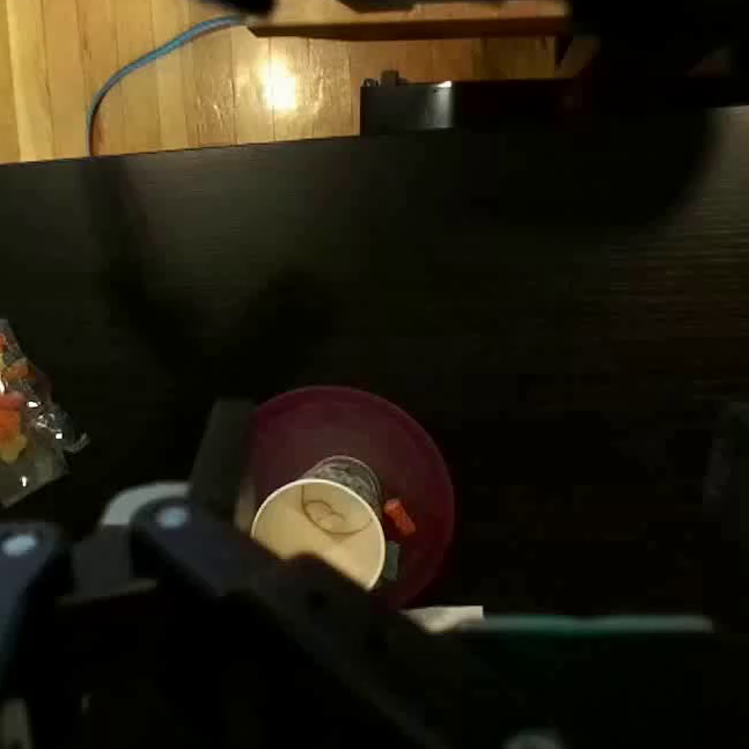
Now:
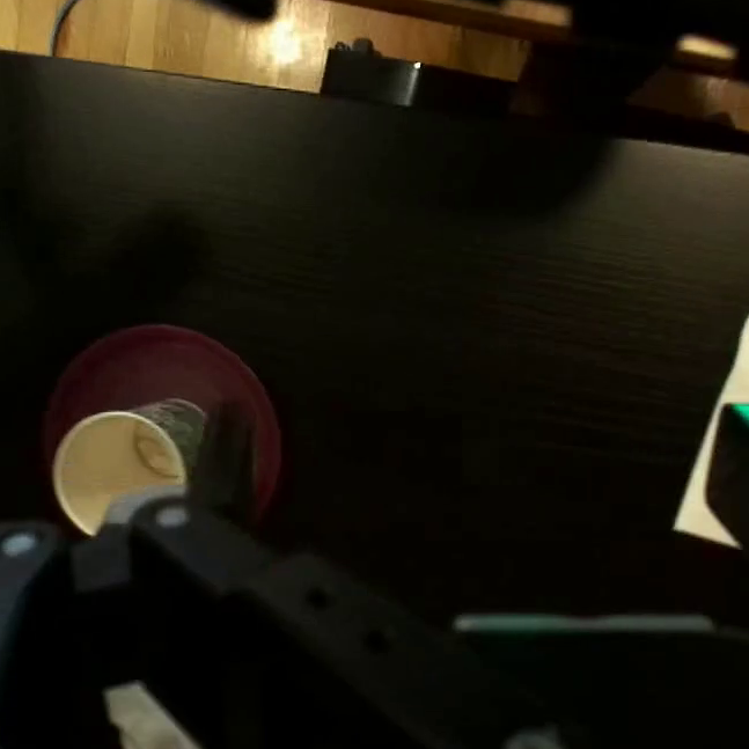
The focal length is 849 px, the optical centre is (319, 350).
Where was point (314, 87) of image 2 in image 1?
[352, 129]
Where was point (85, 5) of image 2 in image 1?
[112, 98]
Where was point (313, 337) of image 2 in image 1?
[456, 368]
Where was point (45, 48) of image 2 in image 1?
[83, 148]
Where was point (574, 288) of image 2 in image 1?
[712, 264]
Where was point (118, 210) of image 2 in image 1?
[239, 285]
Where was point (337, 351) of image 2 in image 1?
[484, 376]
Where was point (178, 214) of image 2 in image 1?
[299, 277]
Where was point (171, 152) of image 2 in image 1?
[281, 218]
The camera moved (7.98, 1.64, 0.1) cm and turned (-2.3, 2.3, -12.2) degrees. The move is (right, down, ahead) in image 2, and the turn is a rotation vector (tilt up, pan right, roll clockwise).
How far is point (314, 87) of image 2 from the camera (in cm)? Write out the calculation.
Match in image 1: (352, 129)
Lens distortion: small
With the camera's turn undone = (352, 129) rotated by (2.3, -2.3, 12.2) degrees = (368, 101)
Shift in x = 368 - 314 = 54 px
Pixels from centre = 368 - 319 = 49 px
Depth = (focal length * move right - pixels from centre * move ahead) / shift = (849 * 7.98 - 49 * 0.1) / 54 = (6775.02 - 4.9) / 54 = 6770.12 / 54 = 125.4 cm
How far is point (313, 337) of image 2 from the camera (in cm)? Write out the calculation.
Match in image 1: (456, 368)
Lens distortion: small
With the camera's turn undone = (456, 368) rotated by (2.3, -2.3, 12.2) degrees = (418, 359)
Shift in x = 418 - 313 = 105 px
Pixels from centre = 418 - 319 = 99 px
Depth = (focal length * move right - pixels from centre * move ahead) / shift = (849 * 7.98 - 99 * 0.1) / 105 = (6775.02 - 9.9) / 105 = 6765.12 / 105 = 64.4 cm
